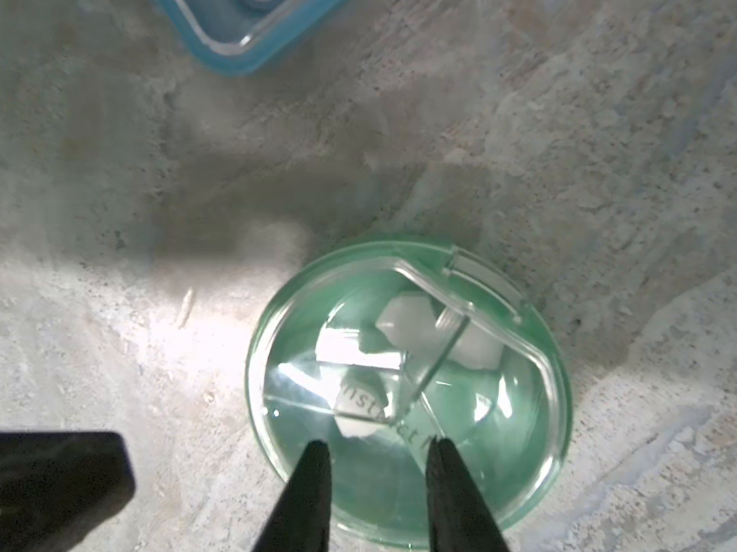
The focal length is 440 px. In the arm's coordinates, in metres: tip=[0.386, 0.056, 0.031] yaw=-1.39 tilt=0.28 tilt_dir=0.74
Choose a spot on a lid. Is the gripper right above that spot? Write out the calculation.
Lid: at (403, 350)
Going straight down, the gripper lands at: (380, 408)
Error right in the picture ~ 0.006 m
Error up in the picture ~ 0.015 m
Picture right, in the arm's axes = (cos(yaw), sin(yaw)) = (cos(-1.39), sin(-1.39)) = (0.180, -0.984)
Picture up, in the arm's axes = (-sin(yaw), cos(yaw)) = (0.984, 0.180)
Move = error right * picture right + error up * picture up = 0.006 * (0.180, -0.984) + 0.015 * (0.984, 0.180) = (0.016, -0.003) m
New position = tip + move = (0.386, 0.056) + (0.016, -0.003) = (0.402, 0.053) m
Length of the move = sqrt(0.016**2 + (-0.003)**2) = 0.016 m
Lined up (within 0.02 m)? 0.016 < 0.02, so yes
